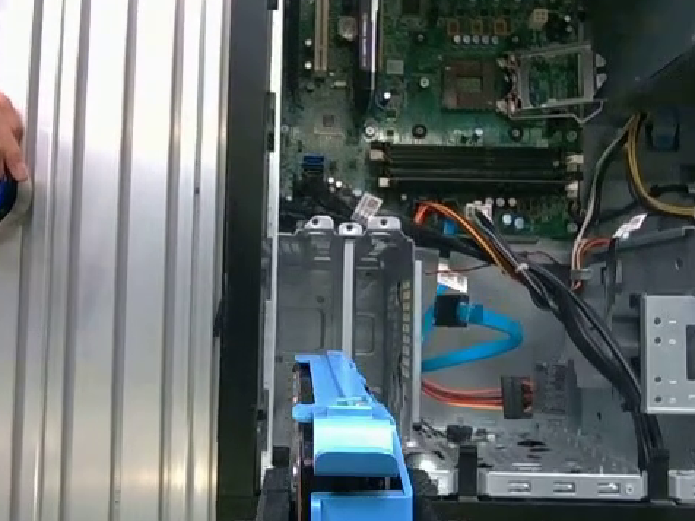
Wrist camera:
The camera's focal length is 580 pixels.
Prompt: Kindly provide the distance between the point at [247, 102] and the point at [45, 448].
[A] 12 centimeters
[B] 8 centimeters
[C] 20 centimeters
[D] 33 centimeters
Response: [D]

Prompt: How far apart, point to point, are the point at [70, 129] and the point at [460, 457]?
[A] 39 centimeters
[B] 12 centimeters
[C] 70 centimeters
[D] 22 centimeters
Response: [A]

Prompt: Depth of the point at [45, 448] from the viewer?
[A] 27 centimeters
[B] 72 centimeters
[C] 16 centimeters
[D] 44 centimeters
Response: [D]

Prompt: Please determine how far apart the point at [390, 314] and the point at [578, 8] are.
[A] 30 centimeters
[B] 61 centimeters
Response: [A]

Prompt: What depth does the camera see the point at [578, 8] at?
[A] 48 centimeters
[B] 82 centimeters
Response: [A]

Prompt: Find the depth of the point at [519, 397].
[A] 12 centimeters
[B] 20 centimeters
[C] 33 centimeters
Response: [C]

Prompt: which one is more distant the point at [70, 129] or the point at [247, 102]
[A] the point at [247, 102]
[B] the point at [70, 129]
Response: [B]

